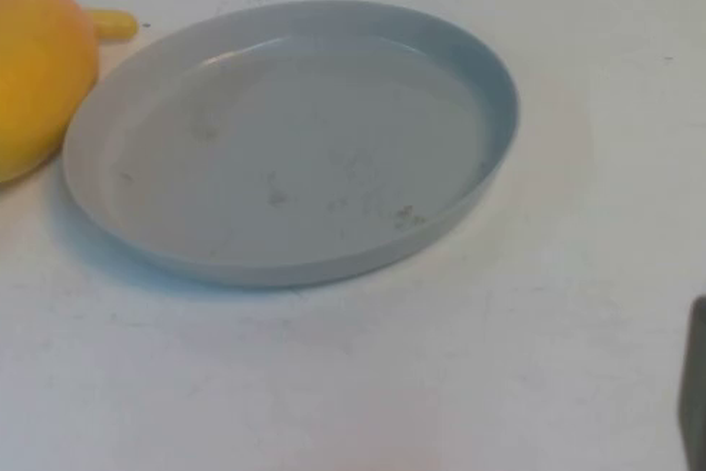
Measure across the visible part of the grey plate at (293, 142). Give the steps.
Real size ≈ 18.0 cm
Edges: (65, 169), (516, 119)
Apparent size = √((516 − 65)² + (169 − 119)²) = 454 px
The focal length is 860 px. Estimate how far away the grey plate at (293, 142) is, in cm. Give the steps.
Depth = focal length × real size / apparent size = 860 × 18.0 / 454 = 34.1 cm
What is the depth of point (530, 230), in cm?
32.6
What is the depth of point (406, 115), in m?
0.376
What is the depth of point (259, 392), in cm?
27.4
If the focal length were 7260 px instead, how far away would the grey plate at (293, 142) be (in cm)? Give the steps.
Depth = focal length × real size / apparent size = 7260 × 18.0 / 454 = 287.8 cm
